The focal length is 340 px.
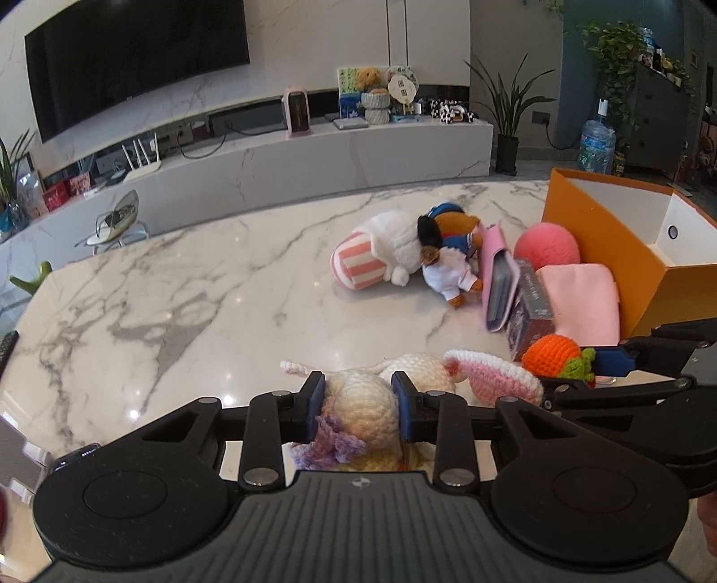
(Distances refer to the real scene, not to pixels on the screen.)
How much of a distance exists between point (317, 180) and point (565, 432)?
61.42 inches

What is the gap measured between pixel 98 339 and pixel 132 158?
1.490 metres

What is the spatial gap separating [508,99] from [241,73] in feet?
4.684

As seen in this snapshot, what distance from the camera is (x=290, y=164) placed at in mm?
1403

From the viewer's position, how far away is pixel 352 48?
4.329 ft

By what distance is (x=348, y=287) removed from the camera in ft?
1.143

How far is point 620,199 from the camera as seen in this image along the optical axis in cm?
36.4

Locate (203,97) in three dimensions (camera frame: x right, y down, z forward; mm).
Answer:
(-775, -995, 1282)

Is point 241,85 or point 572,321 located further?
point 241,85

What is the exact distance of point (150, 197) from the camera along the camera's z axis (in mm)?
1280

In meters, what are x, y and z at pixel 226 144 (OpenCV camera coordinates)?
(-0.644, -0.745, 1.381)

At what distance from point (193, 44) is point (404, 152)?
1157 mm

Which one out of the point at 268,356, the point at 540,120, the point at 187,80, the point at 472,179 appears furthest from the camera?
the point at 540,120

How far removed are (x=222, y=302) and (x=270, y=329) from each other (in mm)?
83

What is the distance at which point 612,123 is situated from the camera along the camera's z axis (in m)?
1.631

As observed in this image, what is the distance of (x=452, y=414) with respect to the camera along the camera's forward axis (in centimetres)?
9.0

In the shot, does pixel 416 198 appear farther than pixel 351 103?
No

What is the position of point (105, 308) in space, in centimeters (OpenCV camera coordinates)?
(-36.2, 1.2, 37.1)

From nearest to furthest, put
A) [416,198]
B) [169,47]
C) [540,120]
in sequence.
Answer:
1. [416,198]
2. [169,47]
3. [540,120]

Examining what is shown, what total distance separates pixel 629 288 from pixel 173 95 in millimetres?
1823

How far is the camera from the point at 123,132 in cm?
123.1

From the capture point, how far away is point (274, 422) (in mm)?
85

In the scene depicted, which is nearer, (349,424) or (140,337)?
(349,424)
